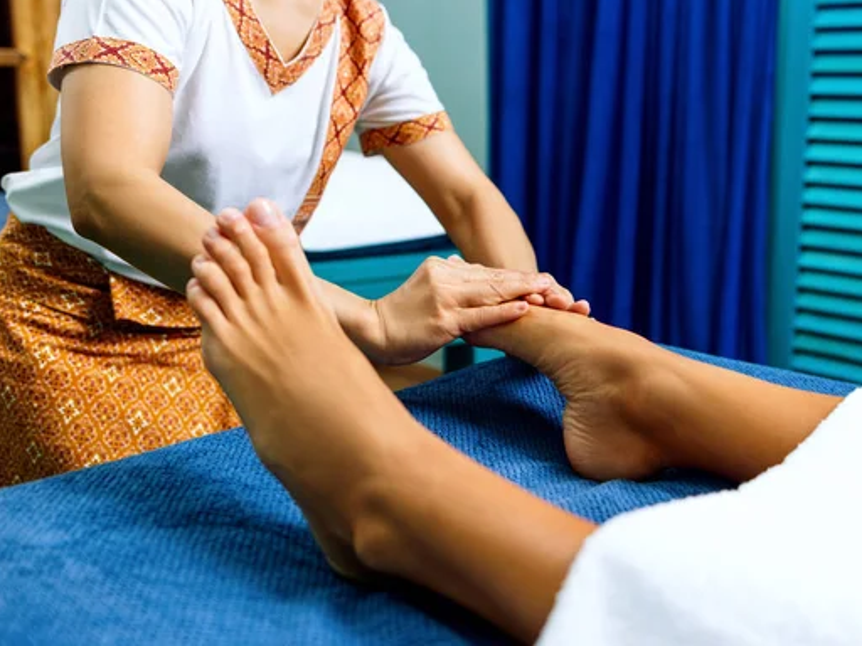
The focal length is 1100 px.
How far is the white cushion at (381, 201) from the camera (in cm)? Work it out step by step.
Endpoints: (301, 234), (444, 234)
True span ≈ 28.7 cm
Apparent span = 444 - 301 = 143 px
Distance = focal length × true span / apparent span = 1100 × 28.7 / 143 = 220.8 cm
